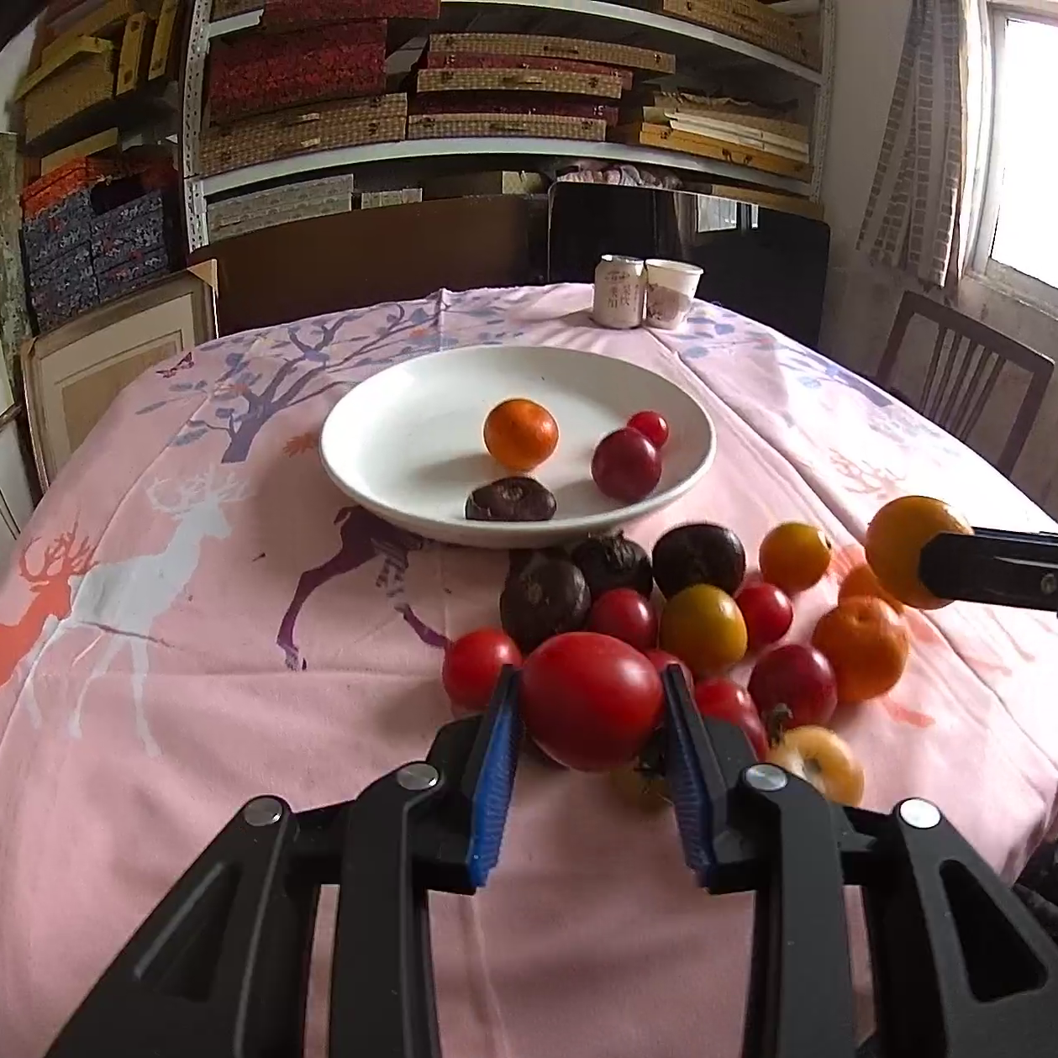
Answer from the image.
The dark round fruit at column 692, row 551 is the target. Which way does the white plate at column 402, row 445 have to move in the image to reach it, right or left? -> Right
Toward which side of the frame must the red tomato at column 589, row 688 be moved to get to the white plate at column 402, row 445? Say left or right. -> Left
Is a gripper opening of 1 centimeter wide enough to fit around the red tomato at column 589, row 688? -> No
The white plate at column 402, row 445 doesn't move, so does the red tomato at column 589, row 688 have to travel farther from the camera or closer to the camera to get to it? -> Farther
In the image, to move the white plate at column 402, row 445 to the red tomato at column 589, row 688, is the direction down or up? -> Down
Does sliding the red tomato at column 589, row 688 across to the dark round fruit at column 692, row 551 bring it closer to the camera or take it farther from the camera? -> Farther
